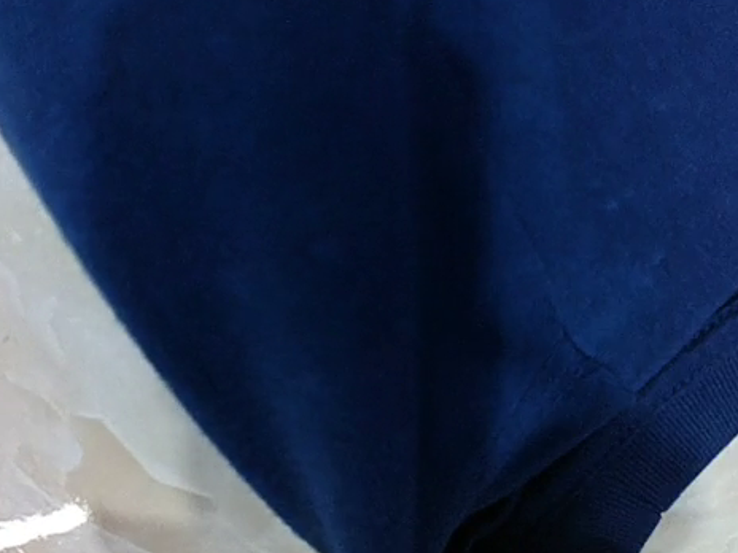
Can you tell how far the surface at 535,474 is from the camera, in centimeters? 9
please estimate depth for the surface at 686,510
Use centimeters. 10
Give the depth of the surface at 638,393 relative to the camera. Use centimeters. 9
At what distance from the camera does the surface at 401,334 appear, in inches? 3
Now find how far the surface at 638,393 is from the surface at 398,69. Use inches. 3
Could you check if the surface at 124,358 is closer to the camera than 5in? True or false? True
